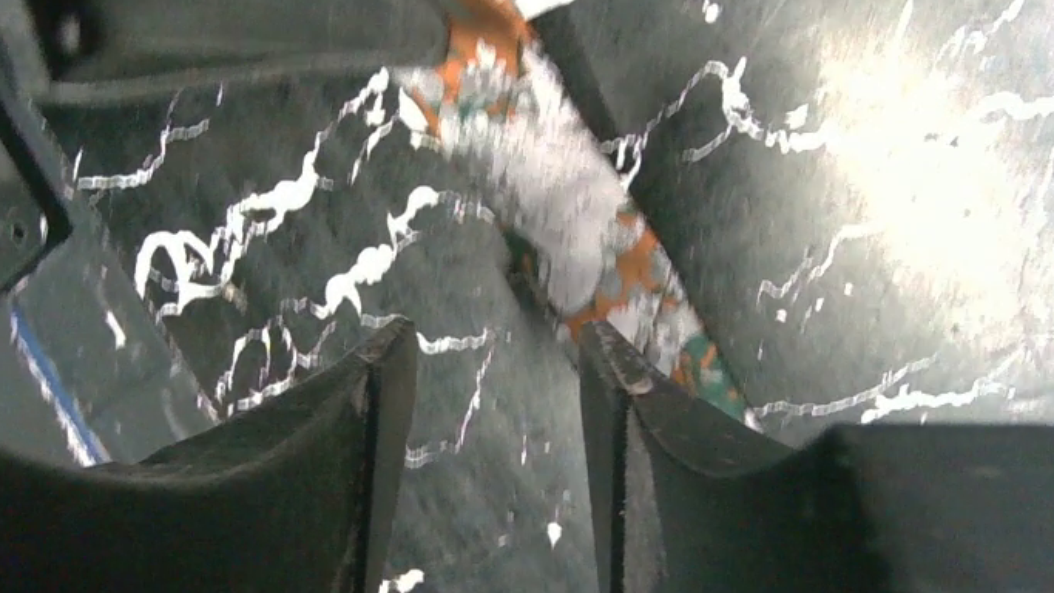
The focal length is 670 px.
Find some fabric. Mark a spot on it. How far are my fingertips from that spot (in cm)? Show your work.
Where the fingertips would meet: at (493, 333), depth ≈ 14.9 cm
Fabric: at (511, 135), depth ≈ 15.7 cm
Forward = object depth - fingertip depth = 15.7 - 14.9 = 0.8 cm
Right of the fingertips ≈ 0.4 cm
Down from the fingertips ≈ -4.5 cm
Straight-line distance = √(forward² + right² + down²) = √(0.8² + 0.4² + (-4.5)²) = 4.6 cm
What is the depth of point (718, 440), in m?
0.08
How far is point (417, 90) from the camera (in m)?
0.16
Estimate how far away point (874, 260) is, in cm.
15.8
